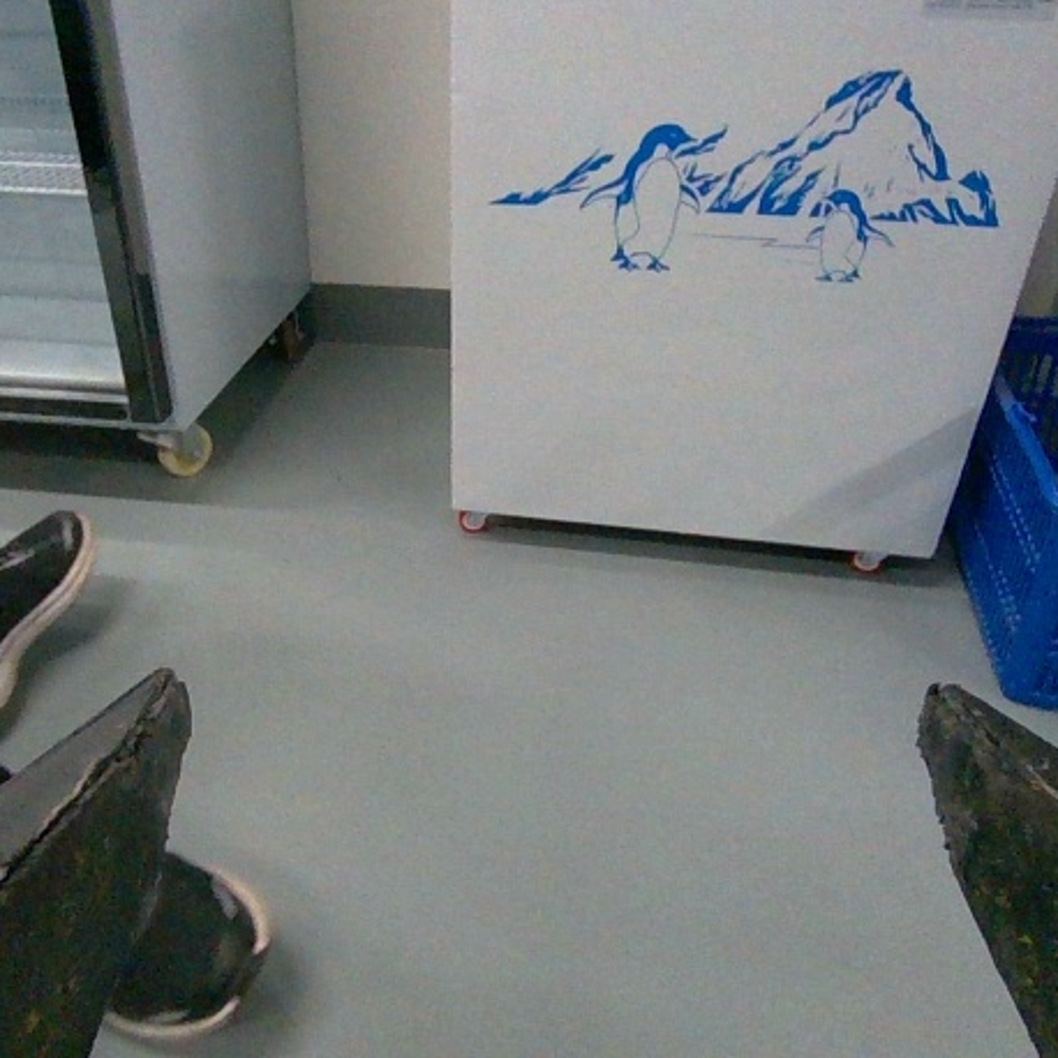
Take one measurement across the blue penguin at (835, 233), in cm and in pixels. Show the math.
Physical size ≈ 6.2 cm
Endpoints: (816, 207), (858, 265)
Size in the image = √((858 - 816)² + (265 - 207)²) = 72 px
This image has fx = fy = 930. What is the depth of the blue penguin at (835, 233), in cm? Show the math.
Distance = focal length × physical size / size in the image = 930 × 6.2 / 72 = 80.1 cm
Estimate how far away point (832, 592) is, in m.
0.918
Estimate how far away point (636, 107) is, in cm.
74.5
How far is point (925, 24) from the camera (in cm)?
67.9
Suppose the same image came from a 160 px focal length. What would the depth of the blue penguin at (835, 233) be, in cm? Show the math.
Distance = focal length × physical size / size in the image = 160 × 6.2 / 72 = 13.8 cm
